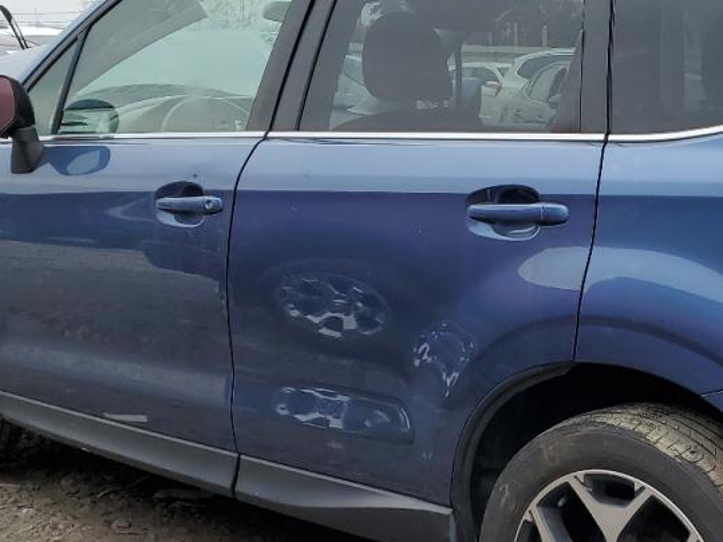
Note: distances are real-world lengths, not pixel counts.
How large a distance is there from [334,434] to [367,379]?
0.63 ft

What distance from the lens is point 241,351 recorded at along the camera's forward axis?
11.4ft

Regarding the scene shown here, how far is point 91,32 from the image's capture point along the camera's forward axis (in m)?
4.22

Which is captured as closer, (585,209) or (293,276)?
(585,209)

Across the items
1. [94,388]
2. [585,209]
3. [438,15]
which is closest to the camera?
[585,209]

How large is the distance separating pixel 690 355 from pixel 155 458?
184 cm

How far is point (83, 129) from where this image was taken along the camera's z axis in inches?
163

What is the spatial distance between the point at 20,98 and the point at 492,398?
1.96 metres

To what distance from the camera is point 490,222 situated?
2.87 metres

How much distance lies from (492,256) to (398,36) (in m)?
0.71

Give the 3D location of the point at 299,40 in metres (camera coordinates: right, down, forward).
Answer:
(-0.15, -0.57, 3.51)

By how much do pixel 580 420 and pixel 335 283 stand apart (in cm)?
73

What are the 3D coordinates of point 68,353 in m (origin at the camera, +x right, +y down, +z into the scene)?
(-0.84, 0.25, 4.11)

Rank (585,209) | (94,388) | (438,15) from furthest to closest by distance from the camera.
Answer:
(94,388) → (438,15) → (585,209)

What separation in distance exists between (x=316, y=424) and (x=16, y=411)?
4.80 ft

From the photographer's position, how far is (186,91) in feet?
12.6

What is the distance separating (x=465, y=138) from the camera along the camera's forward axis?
302 centimetres

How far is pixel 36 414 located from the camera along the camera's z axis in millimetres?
4332

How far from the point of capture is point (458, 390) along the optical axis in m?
2.96

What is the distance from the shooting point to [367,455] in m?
3.21

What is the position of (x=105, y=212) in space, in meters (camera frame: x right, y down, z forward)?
(-0.69, -0.16, 3.87)

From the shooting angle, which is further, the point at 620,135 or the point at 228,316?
the point at 228,316

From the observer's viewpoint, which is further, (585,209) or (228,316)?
(228,316)
